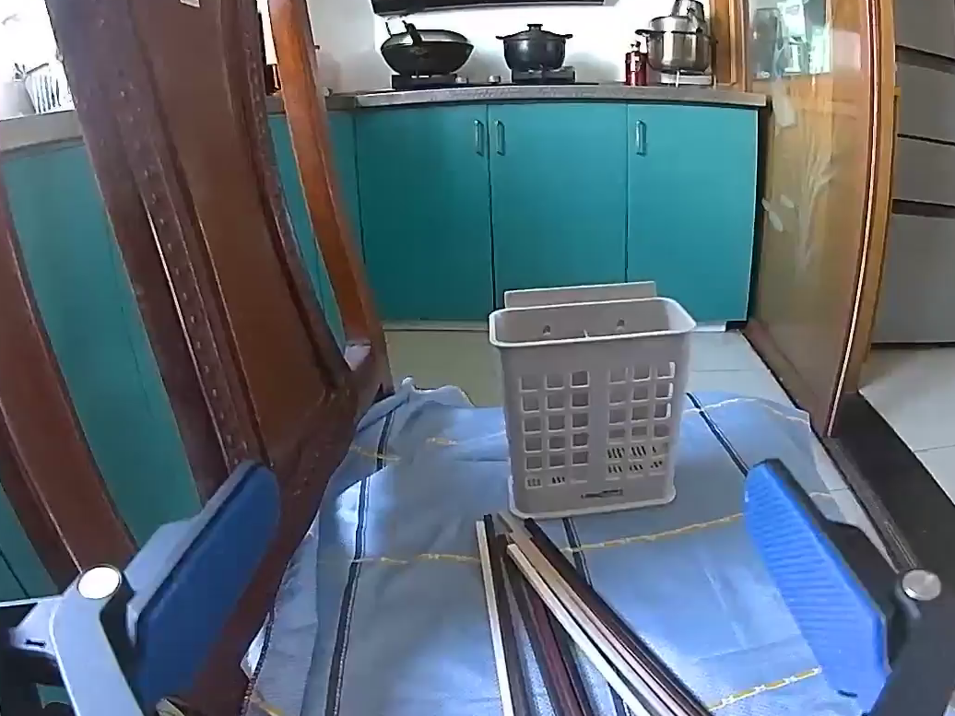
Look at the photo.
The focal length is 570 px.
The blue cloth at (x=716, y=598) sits 324 mm from the camera.
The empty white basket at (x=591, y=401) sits 391 mm from the camera.
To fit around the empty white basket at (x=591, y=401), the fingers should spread 132 mm.
